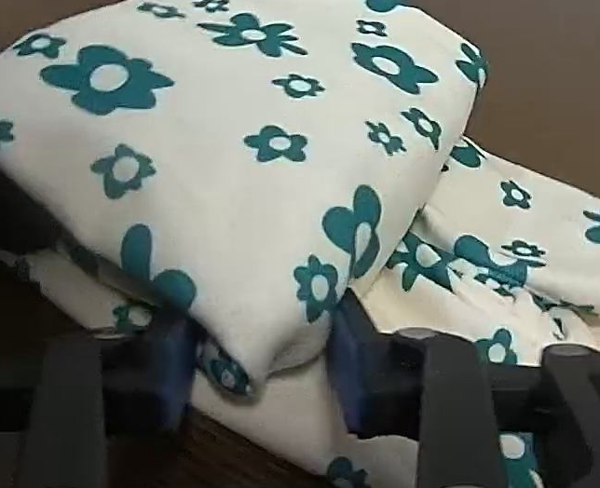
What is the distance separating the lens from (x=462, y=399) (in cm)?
8.3

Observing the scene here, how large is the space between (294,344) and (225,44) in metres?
0.095

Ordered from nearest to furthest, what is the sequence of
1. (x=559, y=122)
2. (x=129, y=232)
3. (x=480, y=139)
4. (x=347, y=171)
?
1. (x=129, y=232)
2. (x=347, y=171)
3. (x=480, y=139)
4. (x=559, y=122)

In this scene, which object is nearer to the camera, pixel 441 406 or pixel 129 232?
pixel 441 406

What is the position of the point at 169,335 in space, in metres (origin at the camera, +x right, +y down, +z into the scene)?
(-0.020, 0.015, 0.108)

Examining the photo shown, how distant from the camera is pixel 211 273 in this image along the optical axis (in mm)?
141

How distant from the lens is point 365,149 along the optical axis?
0.178 meters

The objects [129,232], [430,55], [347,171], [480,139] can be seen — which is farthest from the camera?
[480,139]

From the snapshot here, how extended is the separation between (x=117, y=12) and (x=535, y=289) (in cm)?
15.2

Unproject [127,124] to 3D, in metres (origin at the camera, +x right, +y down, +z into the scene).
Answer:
(-0.041, -0.028, 0.160)

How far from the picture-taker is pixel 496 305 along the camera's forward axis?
0.612 ft

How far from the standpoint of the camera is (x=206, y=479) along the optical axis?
0.150 meters

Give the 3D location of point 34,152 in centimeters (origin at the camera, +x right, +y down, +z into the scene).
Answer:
(-6.1, -2.0, 15.1)

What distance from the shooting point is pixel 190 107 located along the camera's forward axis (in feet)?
0.555

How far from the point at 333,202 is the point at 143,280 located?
47 millimetres

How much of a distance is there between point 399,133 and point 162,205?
2.94 inches

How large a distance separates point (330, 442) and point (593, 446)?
9.0 cm

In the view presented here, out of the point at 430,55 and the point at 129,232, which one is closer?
the point at 129,232

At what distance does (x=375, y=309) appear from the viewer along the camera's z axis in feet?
0.588

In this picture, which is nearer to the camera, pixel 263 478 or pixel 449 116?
pixel 263 478

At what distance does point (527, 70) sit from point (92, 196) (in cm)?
29.5

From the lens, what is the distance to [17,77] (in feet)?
0.535

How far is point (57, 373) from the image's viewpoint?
0.273 feet
